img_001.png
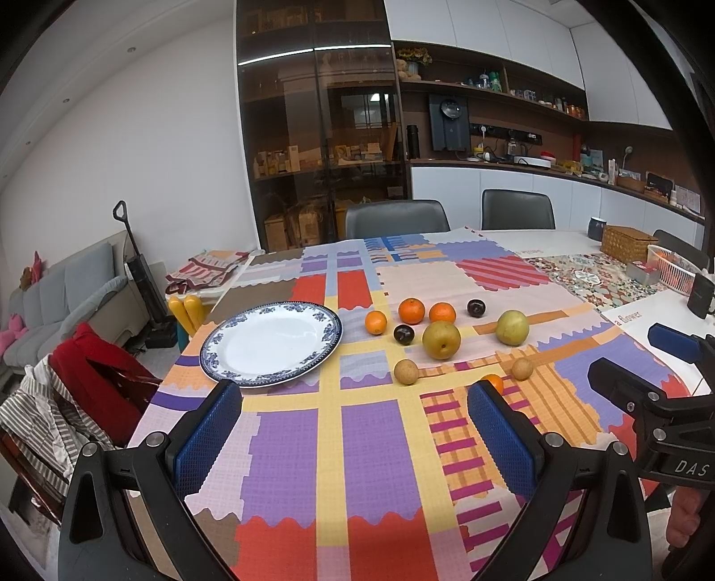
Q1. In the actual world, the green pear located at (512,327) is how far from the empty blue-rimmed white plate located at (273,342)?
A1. 337 mm

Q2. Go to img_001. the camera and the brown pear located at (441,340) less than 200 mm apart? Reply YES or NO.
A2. NO

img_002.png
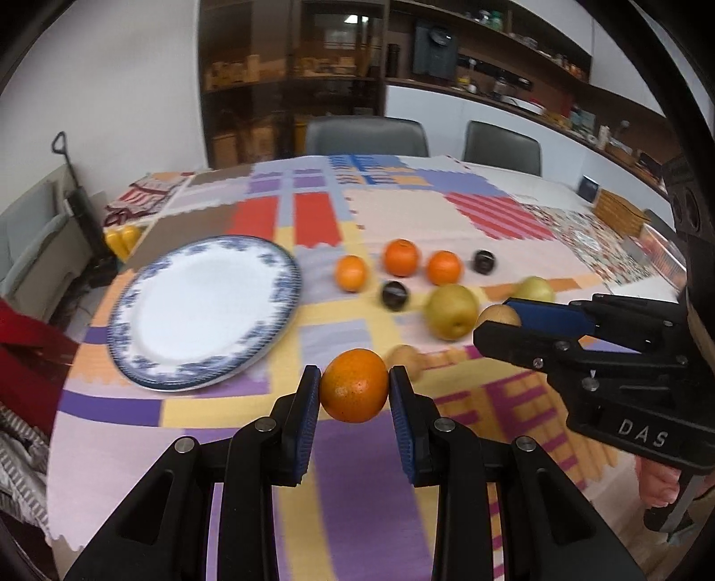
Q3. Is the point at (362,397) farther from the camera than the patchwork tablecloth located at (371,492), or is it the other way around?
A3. the patchwork tablecloth located at (371,492)

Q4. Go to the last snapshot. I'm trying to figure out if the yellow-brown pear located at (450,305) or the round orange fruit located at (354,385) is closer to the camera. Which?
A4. the round orange fruit

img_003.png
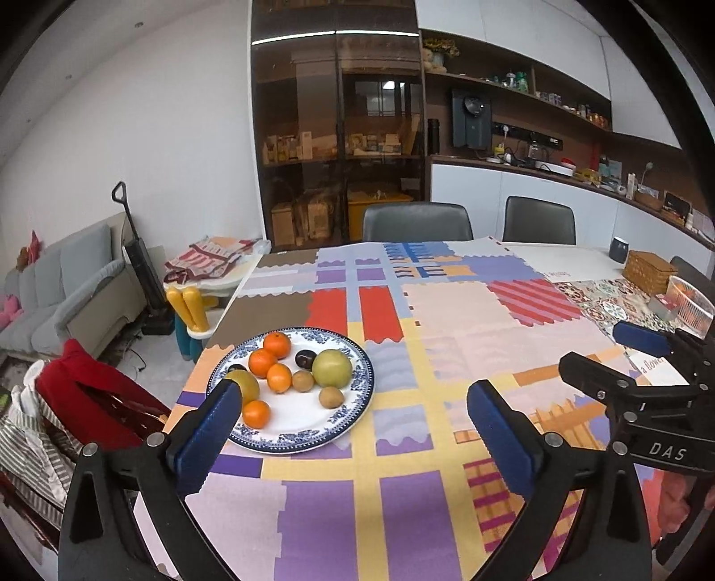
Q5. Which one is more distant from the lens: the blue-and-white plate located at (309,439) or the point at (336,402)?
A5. the point at (336,402)

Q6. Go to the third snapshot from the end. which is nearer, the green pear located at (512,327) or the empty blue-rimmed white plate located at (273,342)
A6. the green pear

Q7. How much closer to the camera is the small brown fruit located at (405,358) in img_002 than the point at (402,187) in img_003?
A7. 1261 mm

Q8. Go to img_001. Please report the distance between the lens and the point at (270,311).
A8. 468 mm

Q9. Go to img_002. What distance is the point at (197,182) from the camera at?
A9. 523 mm

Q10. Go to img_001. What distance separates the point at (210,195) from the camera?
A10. 1533 mm

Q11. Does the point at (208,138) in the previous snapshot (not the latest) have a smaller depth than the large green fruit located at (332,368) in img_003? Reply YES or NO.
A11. NO

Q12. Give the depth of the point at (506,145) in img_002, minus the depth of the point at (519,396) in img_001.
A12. 556 mm

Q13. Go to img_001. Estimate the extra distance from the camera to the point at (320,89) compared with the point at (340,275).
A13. 507 mm

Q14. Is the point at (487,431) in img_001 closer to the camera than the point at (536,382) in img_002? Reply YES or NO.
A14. YES

